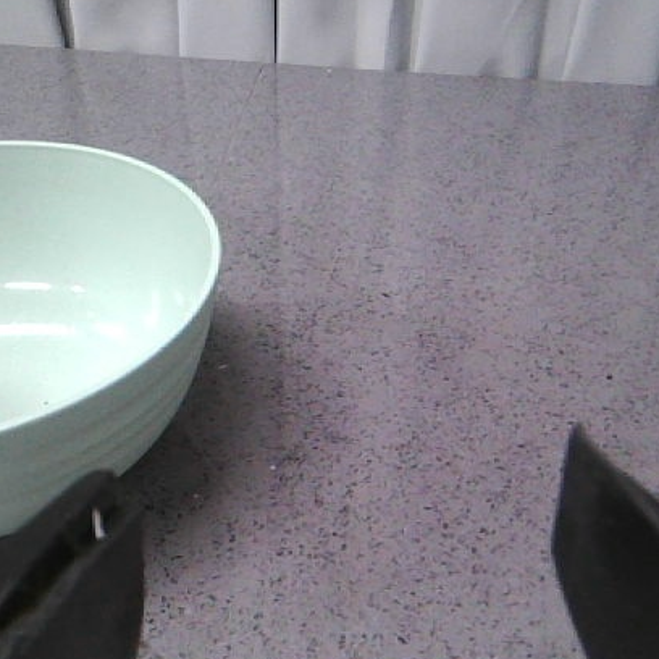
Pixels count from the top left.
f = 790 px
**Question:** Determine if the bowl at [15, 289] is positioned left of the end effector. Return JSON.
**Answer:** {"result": true}

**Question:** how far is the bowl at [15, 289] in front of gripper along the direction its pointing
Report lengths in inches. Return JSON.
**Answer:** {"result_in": 10.8}

